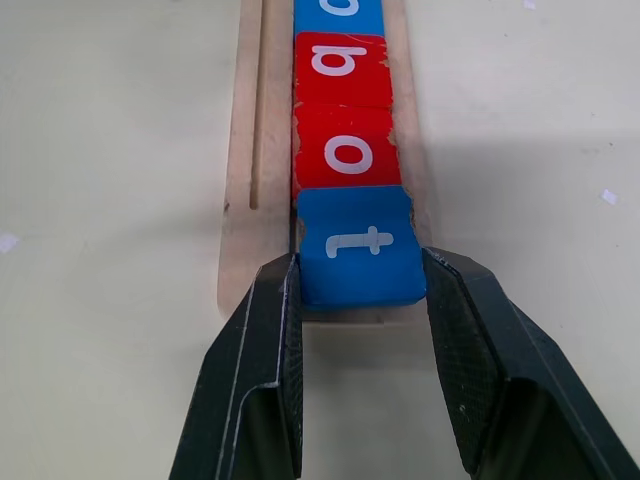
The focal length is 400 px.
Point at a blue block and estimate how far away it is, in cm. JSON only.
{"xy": [361, 252], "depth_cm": 9.7}
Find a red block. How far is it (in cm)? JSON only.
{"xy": [341, 69], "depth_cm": 12.8}
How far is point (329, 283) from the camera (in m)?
0.096
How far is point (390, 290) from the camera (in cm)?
9.5
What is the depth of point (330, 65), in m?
0.128
